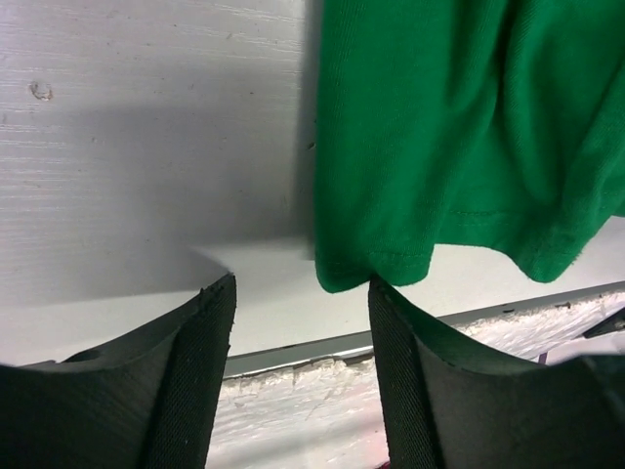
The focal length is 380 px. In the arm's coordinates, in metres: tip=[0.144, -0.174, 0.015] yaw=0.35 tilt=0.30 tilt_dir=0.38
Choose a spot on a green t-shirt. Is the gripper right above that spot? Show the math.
Green t-shirt: at (472, 116)
Going straight down, the gripper lands at: (289, 275)
Gap right in the picture ≈ 0.053 m
Gap up in the picture ≈ 0.071 m
Picture right, in the arm's axes = (cos(yaw), sin(yaw)) = (cos(0.35), sin(0.35)) = (0.939, 0.343)
Picture up, in the arm's axes = (-sin(yaw), cos(yaw)) = (-0.343, 0.939)
Move = gap right * picture right + gap up * picture up = 0.053 * (0.939, 0.343) + 0.071 * (-0.343, 0.939) = (0.025, 0.085) m
New position = tip + move = (0.144, -0.174) + (0.025, 0.085) = (0.169, -0.089) m
Distance to move = sqrt(0.025^2 + 0.085^2) = 0.089 m
Lined up (within 0.02 m)? 0.089 >= 0.02, so no
